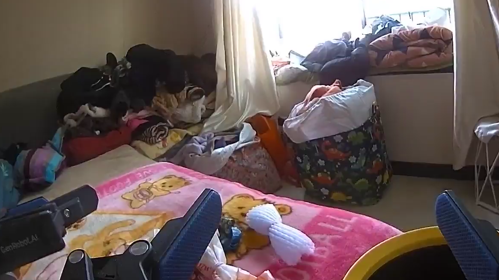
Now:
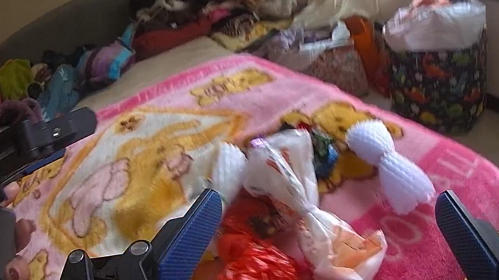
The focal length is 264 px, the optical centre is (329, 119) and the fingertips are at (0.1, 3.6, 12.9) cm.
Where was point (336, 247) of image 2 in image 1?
out of view
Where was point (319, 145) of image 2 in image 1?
[224, 226]
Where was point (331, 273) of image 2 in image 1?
out of view
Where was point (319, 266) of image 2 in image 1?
out of view
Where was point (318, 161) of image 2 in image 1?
[225, 237]
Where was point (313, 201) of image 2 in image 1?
[222, 260]
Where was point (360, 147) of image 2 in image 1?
[255, 224]
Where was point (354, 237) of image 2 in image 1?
[250, 277]
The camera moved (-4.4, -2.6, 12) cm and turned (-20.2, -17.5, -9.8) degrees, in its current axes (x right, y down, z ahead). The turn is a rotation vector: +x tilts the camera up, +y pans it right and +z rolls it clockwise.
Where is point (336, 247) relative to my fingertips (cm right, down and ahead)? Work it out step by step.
Same point in image 1: out of view, so can't triangulate
Depth by eye ≈ 18.2 cm
Right of the camera ≈ 0.5 cm
Down from the camera ≈ 9.7 cm
Offset = (right, down, depth) - fingertips = (0.5, 9.7, 18.2) - (0.1, 3.6, 12.9) = (0.4, 6.1, 5.3) cm
Between the fingers? no
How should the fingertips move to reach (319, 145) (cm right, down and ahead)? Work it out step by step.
Same point in image 1: (224, 226)
Lens distortion: too large to triangulate
Depth by eye ≈ 31.9 cm
Right of the camera = (x - centre x) × depth / focal length = (319 - 329) × 31.9 / 264 = -1.2 cm
Down from the camera = (y - centre y) × depth / focal length = (145 - 119) × 31.9 / 264 = 3.1 cm
Offset = (right, down, depth) - fingertips = (-1.2, 3.1, 31.9) - (0.1, 3.6, 12.9) = (-1.3, -0.5, 19.0) cm
Between the fingers? no
